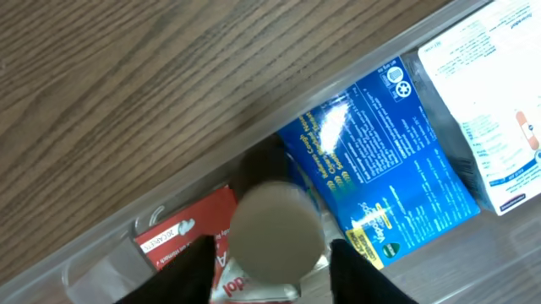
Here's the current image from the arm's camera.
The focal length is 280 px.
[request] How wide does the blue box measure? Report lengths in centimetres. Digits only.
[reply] 7.2
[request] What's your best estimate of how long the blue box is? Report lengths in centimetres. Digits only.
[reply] 10.6
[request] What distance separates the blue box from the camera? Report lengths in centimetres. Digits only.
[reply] 15.6
